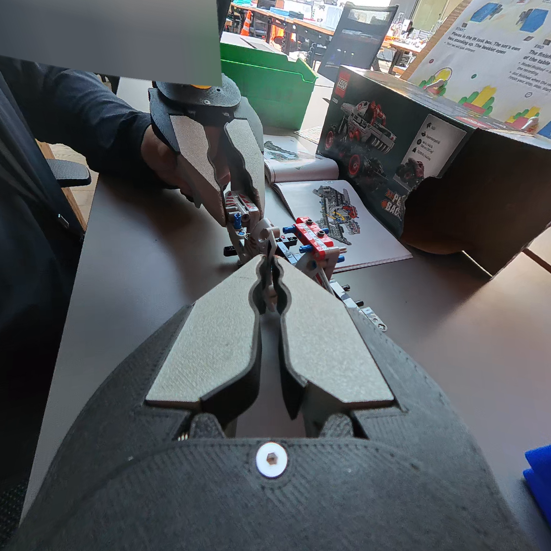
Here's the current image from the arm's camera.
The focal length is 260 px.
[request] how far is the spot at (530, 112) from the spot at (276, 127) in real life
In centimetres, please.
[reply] Roughly 43.0 cm in a straight line.
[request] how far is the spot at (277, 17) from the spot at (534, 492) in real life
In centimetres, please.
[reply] Roughly 531.7 cm in a straight line.
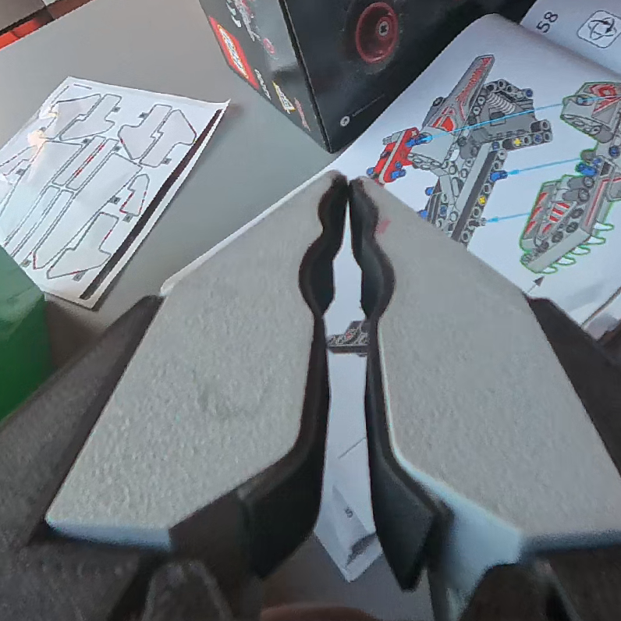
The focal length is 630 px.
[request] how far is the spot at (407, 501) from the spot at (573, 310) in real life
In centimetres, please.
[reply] Roughly 14.3 cm in a straight line.
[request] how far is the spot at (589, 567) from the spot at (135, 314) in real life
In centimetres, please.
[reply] Roughly 6.7 cm in a straight line.
